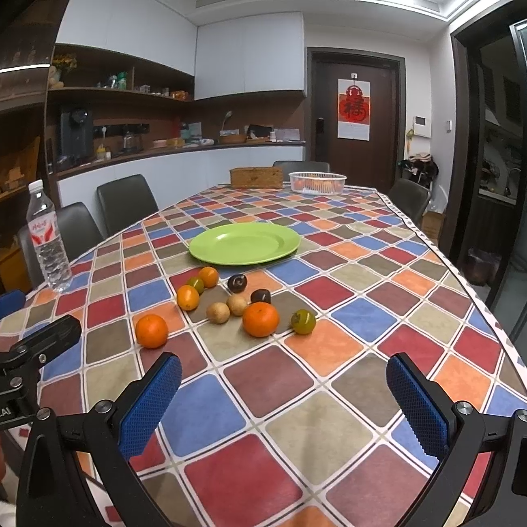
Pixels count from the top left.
(1) After turning the image 90 degrees clockwise, is the lone orange at (152, 330) above or below the greenish tomato at (304, 321)?
(A) above
(B) below
Solution: A
(2) From the camera's view, which side of the greenish tomato at (304, 321) should you push, left or right, to slide it away from the lone orange at (152, 330)?
(A) left
(B) right
Solution: A
